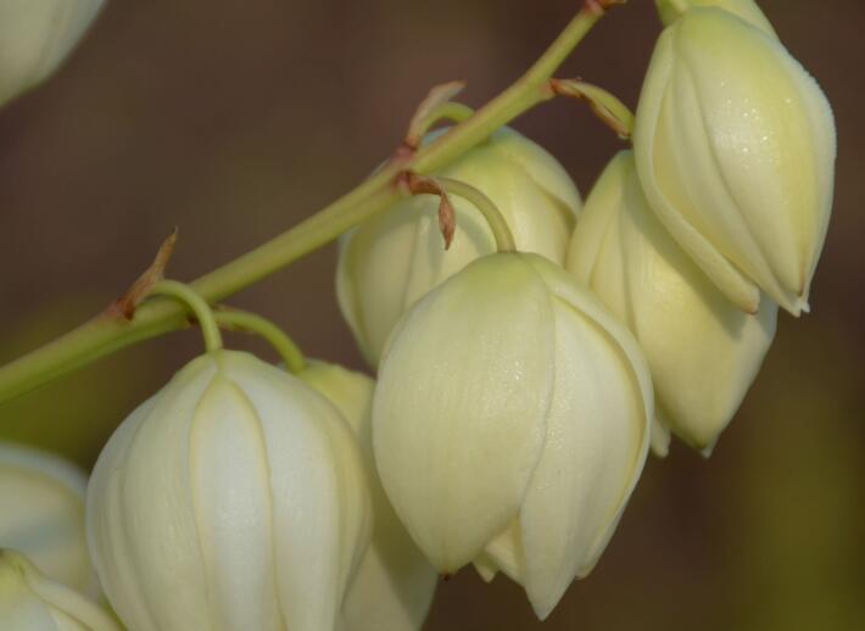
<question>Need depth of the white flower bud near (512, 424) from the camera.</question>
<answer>32.1 centimetres.</answer>
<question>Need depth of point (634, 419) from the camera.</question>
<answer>33.1 centimetres.</answer>
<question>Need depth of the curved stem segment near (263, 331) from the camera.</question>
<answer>35.4 centimetres.</answer>
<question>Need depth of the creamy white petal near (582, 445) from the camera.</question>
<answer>32.4 centimetres.</answer>
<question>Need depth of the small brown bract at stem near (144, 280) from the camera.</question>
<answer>33.6 centimetres.</answer>
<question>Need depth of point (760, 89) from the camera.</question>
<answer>33.1 centimetres.</answer>
